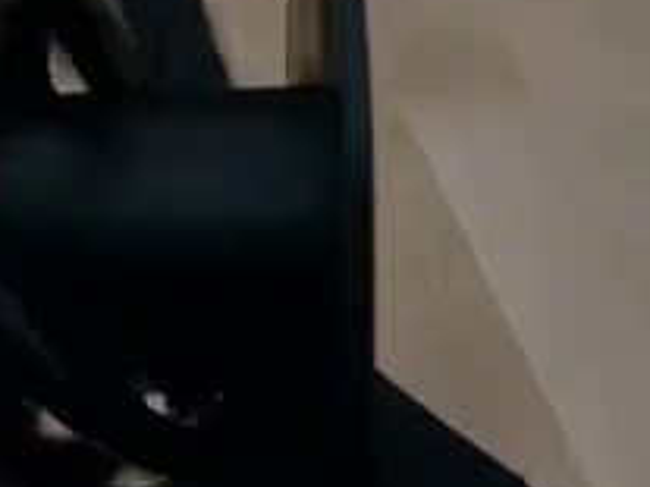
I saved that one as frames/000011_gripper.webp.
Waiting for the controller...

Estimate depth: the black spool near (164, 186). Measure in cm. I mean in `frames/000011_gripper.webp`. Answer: 10.1 centimeters
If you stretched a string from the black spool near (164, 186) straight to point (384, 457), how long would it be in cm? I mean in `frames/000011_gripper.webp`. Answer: 3.6 centimeters
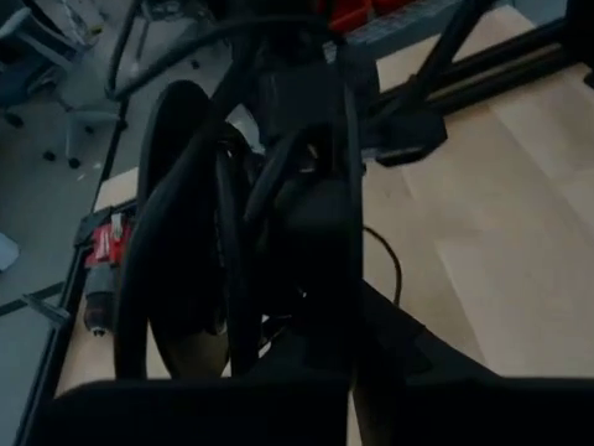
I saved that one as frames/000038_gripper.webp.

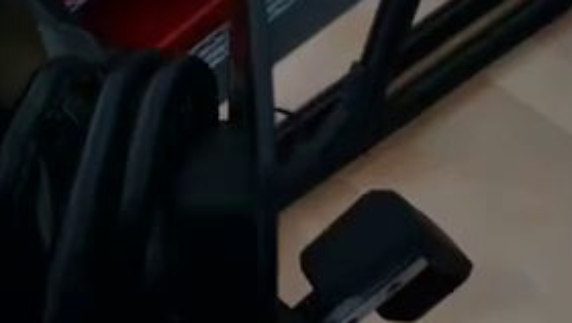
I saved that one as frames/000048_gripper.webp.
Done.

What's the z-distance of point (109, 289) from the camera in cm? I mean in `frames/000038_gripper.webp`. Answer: 49.7 centimeters
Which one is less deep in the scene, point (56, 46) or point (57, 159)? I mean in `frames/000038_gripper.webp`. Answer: point (56, 46)
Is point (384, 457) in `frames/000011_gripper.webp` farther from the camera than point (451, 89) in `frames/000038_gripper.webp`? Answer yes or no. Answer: no
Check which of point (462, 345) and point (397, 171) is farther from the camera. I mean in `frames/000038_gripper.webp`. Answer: point (397, 171)
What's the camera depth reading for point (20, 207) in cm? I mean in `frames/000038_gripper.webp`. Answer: 262.7 centimeters
